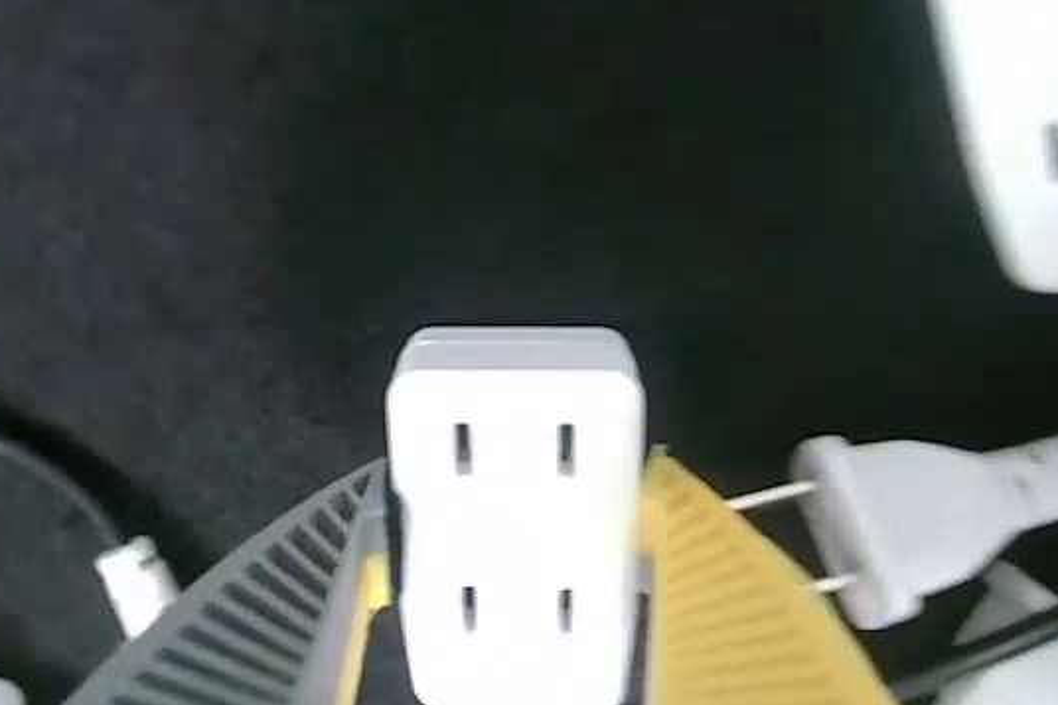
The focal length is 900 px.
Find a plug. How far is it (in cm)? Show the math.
Pixel: (514, 425)
Edge pixels: (403, 531), (636, 531)
Span in the image = 636 − 403 = 233 px
True span ≈ 2.8 cm
Distance = focal length × true span ÷ span in the image = 900 × 2.8 ÷ 233 = 10.8 cm
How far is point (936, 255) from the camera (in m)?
0.11
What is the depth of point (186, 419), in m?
0.13
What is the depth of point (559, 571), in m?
0.11
